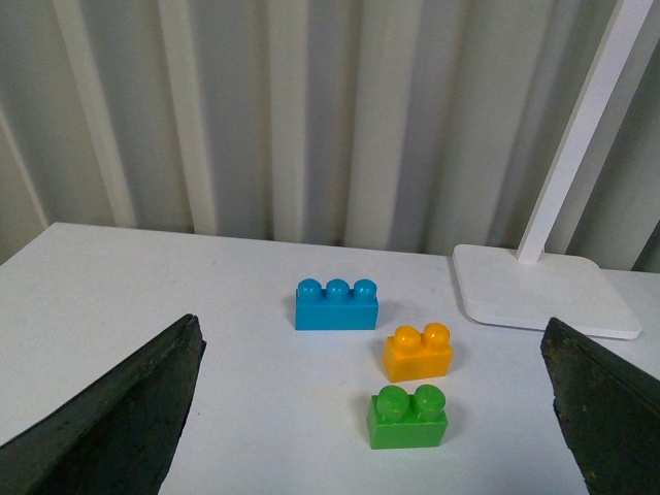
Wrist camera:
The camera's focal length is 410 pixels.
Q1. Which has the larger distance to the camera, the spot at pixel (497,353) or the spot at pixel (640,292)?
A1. the spot at pixel (640,292)

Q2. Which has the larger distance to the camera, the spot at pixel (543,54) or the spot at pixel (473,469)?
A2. the spot at pixel (543,54)

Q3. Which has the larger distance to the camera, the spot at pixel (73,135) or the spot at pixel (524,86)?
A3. the spot at pixel (73,135)

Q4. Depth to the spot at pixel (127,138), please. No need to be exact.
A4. 0.64 metres

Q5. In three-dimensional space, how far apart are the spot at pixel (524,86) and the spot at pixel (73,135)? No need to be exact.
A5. 0.69 metres

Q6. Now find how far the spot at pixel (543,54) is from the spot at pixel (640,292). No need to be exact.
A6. 0.38 metres

